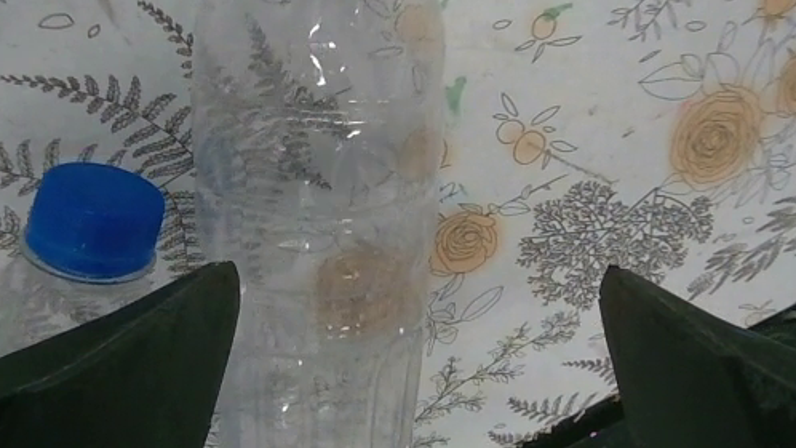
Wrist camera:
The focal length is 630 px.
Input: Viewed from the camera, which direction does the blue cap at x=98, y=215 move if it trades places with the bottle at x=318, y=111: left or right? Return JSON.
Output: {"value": "right"}
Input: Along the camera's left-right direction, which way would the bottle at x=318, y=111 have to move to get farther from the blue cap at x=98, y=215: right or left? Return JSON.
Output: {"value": "right"}
